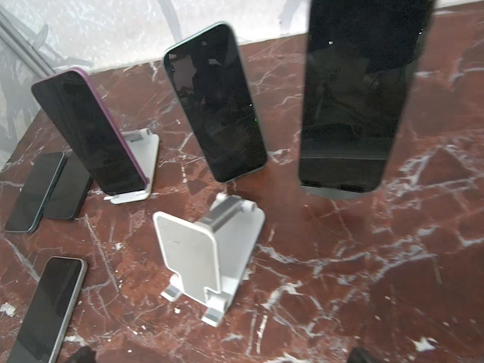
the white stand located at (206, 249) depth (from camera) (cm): 20.2
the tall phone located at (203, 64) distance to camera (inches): 9.2
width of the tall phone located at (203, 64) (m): 0.067
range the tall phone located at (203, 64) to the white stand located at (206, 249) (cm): 16.0
